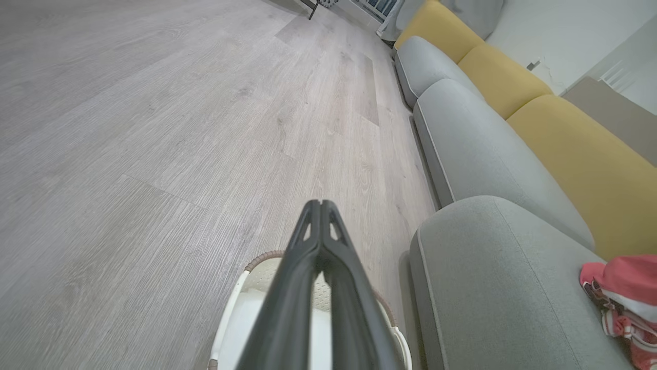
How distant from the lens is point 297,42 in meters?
1.563

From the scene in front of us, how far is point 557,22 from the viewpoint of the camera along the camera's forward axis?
6.858ft

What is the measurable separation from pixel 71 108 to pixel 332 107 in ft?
3.083

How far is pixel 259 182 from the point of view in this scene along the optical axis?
70.1 centimetres

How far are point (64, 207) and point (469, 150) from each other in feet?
4.214

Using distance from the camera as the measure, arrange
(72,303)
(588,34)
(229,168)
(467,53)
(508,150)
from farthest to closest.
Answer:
(467,53) → (588,34) → (508,150) → (229,168) → (72,303)

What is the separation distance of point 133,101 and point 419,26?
2725mm

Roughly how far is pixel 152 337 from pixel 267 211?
337 millimetres

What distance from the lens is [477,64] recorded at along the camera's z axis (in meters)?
2.301

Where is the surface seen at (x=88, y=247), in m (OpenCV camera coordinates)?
(-0.407, 0.122, 0.414)

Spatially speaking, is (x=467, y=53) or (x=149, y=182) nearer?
(x=149, y=182)

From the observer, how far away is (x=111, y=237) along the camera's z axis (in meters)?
0.442

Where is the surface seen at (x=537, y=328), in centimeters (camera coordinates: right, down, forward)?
(35.0, 25.3, 39.9)

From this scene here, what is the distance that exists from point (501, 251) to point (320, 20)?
7.597 feet

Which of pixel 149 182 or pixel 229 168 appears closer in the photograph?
pixel 149 182

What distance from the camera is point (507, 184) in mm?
872

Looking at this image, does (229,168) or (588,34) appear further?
(588,34)

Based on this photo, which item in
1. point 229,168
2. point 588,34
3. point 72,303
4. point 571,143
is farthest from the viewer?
point 588,34

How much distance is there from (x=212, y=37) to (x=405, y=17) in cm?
275.7

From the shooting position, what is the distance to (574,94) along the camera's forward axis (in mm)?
1683

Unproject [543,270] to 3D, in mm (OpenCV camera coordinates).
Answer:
(413, 179, 462)

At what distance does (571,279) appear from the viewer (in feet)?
1.527

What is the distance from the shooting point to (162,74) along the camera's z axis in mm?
774
